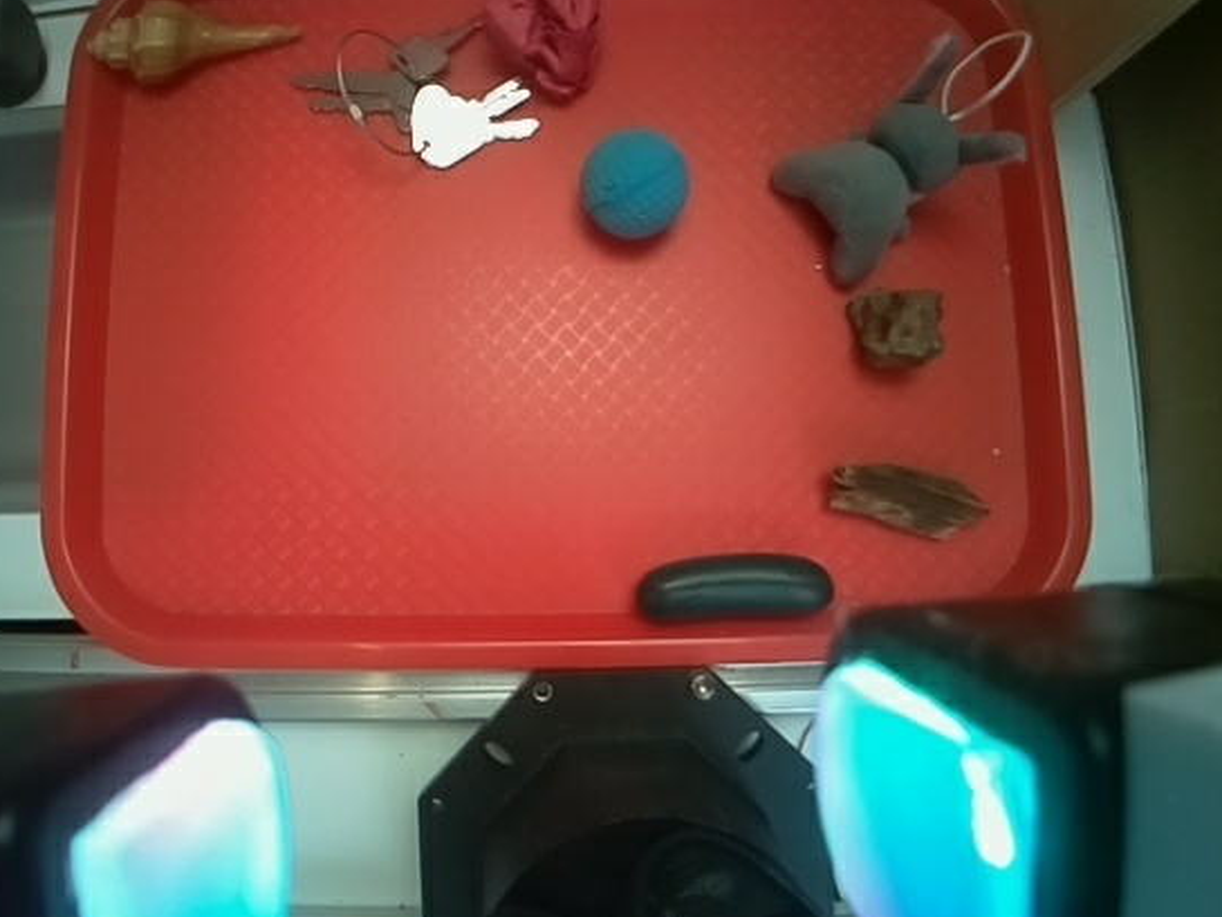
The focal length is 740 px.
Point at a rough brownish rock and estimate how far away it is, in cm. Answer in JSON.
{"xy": [900, 326], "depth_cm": 26.8}
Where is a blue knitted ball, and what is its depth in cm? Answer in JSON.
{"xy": [635, 182], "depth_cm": 26.3}
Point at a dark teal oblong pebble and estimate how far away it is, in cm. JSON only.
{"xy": [732, 586], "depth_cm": 27.0}
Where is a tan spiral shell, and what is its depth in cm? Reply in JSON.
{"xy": [182, 45], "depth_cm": 29.2}
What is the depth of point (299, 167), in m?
0.301
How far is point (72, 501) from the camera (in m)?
0.278
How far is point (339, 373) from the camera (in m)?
0.294
